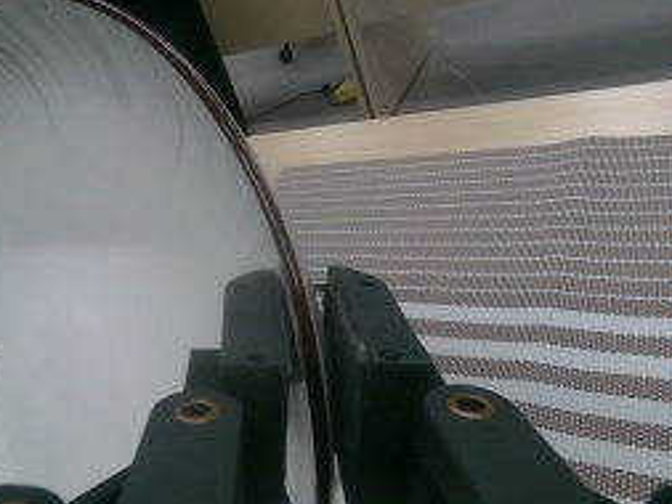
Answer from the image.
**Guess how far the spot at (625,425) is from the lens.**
The spot at (625,425) is at a depth of 246mm.

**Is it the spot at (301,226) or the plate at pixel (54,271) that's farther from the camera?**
Comparing the spot at (301,226) with the plate at pixel (54,271), the object at greater depth is the spot at (301,226).

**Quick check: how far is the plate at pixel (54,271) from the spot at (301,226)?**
The vector from the plate at pixel (54,271) to the spot at (301,226) has a length of 270mm.

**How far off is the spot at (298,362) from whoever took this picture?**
The spot at (298,362) lies at roughly 84mm from the camera.

